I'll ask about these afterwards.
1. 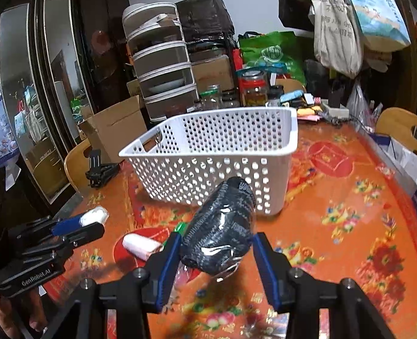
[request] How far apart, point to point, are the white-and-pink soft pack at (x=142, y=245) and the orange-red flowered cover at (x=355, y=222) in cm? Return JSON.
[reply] {"result_cm": 33.6}
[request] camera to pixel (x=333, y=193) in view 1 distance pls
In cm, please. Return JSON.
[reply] {"result_cm": 28.2}
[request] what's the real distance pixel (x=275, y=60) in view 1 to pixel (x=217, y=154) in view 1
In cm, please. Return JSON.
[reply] {"result_cm": 103.1}
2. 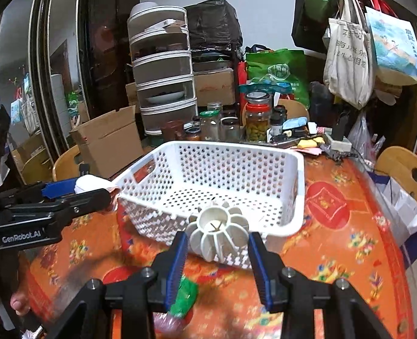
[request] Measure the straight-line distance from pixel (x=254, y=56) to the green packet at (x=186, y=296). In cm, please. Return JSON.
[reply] {"result_cm": 121.4}
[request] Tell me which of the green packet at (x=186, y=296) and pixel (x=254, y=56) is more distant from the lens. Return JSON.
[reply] {"result": "pixel (x=254, y=56)"}
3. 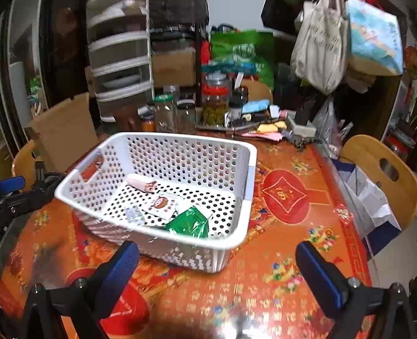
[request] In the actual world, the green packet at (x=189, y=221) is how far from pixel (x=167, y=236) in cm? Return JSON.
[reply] {"result_cm": 11.7}
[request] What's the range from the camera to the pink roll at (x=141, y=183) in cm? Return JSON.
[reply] {"result_cm": 38.3}
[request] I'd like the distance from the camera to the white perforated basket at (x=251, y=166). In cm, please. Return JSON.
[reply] {"result_cm": 26.6}
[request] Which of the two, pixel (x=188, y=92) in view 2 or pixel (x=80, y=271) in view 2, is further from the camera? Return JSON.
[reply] {"result": "pixel (x=188, y=92) in view 2"}
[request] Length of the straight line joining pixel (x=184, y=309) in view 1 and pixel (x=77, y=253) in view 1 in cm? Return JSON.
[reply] {"result_cm": 27.3}
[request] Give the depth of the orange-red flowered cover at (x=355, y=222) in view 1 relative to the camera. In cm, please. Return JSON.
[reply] {"result_cm": 21.6}
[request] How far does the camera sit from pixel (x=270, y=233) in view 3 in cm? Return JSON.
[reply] {"result_cm": 31.4}
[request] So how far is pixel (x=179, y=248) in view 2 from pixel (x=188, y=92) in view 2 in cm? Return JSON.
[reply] {"result_cm": 68.3}
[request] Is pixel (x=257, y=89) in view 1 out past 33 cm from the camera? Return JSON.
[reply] {"result": true}
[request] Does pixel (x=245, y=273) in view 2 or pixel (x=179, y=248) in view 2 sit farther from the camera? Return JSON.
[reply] {"result": "pixel (x=245, y=273) in view 2"}
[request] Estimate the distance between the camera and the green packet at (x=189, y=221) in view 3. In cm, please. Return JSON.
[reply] {"result_cm": 29.2}
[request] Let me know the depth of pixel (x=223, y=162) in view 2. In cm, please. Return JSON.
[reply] {"result_cm": 40.4}
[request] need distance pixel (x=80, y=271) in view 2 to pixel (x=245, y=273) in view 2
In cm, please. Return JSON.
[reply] {"result_cm": 32.4}
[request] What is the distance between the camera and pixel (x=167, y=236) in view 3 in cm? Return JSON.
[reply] {"result_cm": 17.7}
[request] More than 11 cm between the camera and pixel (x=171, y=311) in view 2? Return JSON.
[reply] {"result": true}
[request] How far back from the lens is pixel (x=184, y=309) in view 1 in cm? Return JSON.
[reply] {"result_cm": 18.2}
